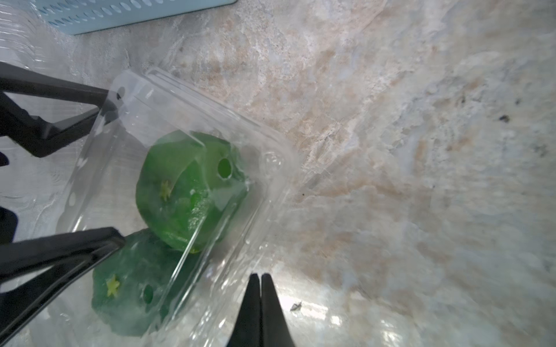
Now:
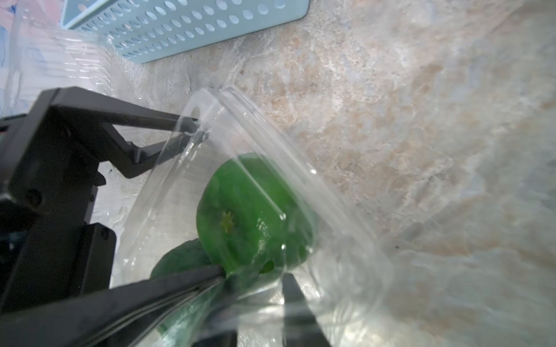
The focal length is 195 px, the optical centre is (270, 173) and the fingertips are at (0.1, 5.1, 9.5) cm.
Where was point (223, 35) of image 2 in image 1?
[161, 12]
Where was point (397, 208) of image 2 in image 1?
[303, 163]
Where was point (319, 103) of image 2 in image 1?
[248, 79]
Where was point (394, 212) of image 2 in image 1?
[301, 168]
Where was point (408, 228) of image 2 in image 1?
[311, 178]
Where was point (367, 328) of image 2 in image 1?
[285, 264]
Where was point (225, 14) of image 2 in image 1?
out of view
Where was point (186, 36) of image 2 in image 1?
[121, 7]
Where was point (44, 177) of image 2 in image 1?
out of view
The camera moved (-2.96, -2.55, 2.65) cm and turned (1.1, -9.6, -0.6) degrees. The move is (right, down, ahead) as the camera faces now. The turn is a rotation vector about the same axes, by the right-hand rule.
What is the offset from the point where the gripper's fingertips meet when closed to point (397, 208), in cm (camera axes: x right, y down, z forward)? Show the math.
In image 1: (303, 163)
Lens distortion: small
Corrected for the turn = (303, 163) rotated by (-1.1, 9.6, 0.6) degrees = (338, 167)
Shift in x = 338 - 397 = -59 px
Pixels from centre = 338 - 270 = 68 px
Depth = (focal length * move right - pixels from centre * move ahead) / shift = (195 * (-2.96) - 68 * 2.65) / (-59) = (-577.2 - 180.2) / (-59) = -757.4 / (-59) = 12.8 cm
Right of the camera ~ 8.4 cm
Down from the camera ~ 2.1 cm
From the fingertips = (right, down, depth) - fingertips = (8.4, 2.1, 12.8) - (0.1, 5.1, 9.5) = (8.3, -3.0, 3.3) cm
If I closed now, would that point be between the fingertips? no
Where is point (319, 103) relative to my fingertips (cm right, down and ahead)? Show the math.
In image 1: (248, 79)
Lens distortion: small
Corrected for the turn = (248, 79) rotated by (-1.1, 9.6, 0.6) degrees = (282, 84)
Shift in x = 282 - 319 = -37 px
Pixels from centre = 282 - 270 = 12 px
Depth = (focal length * move right - pixels from centre * move ahead) / shift = (195 * (-2.96) - 12 * 2.65) / (-37) = (-577.2 - 31.8) / (-37) = -609 / (-37) = 16.5 cm
Right of the camera ~ 4.1 cm
Down from the camera ~ -5.6 cm
From the fingertips = (right, down, depth) - fingertips = (4.1, -5.6, 16.5) - (0.1, 5.1, 9.5) = (4.0, -10.7, 7.0) cm
If I closed now, would that point be between the fingertips? no
